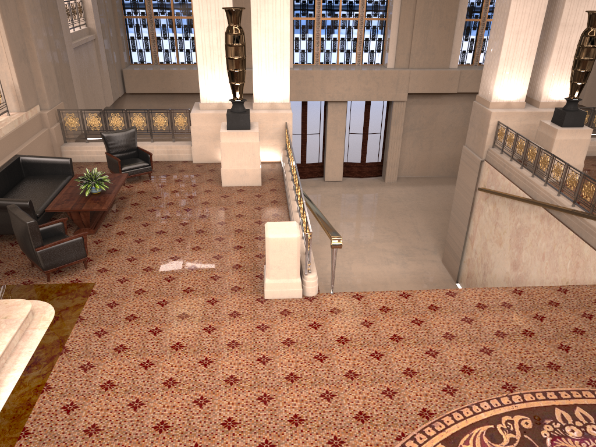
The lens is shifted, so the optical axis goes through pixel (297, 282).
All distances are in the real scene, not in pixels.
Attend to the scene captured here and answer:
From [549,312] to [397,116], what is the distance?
40.4 ft

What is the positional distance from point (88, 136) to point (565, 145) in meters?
11.5

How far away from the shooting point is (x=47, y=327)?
5472 millimetres

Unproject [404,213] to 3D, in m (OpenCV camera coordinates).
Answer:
(3.23, -2.08, 15.60)

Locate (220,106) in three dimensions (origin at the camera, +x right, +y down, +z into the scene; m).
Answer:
(-1.50, -3.41, 9.93)

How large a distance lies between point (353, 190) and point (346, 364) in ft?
42.1

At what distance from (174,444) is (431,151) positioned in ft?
52.9

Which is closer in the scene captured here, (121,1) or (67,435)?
(67,435)

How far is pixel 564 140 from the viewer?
9167 millimetres

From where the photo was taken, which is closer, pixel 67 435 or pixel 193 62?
pixel 67 435

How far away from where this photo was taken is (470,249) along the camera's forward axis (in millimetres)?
11412

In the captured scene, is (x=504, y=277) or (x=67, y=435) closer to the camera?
(x=67, y=435)

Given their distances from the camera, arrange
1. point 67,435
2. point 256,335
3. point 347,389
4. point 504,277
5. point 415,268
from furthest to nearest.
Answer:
point 415,268 → point 504,277 → point 256,335 → point 347,389 → point 67,435

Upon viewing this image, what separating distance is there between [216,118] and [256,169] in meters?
1.63

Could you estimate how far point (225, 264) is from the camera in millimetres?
6699

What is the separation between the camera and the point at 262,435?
13.9ft

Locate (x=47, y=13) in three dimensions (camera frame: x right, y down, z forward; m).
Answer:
(-4.92, -5.27, 10.06)

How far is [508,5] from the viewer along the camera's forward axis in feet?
31.2

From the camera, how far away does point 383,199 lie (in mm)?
16530

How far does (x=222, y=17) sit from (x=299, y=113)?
25.8 ft

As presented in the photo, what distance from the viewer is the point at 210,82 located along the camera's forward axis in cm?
971

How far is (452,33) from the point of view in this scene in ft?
51.8

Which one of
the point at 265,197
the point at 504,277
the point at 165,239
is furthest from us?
the point at 504,277
